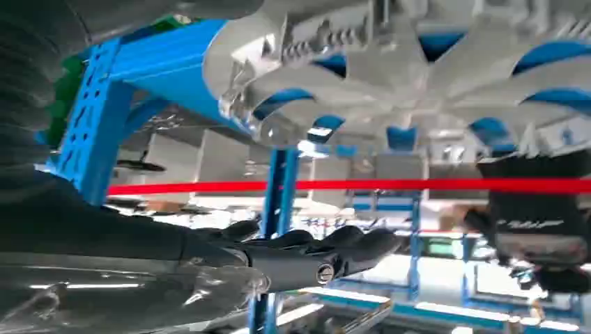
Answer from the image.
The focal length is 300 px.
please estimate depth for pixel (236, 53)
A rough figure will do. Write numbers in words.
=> Ten inches.
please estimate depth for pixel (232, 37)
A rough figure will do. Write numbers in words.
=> Nine inches.
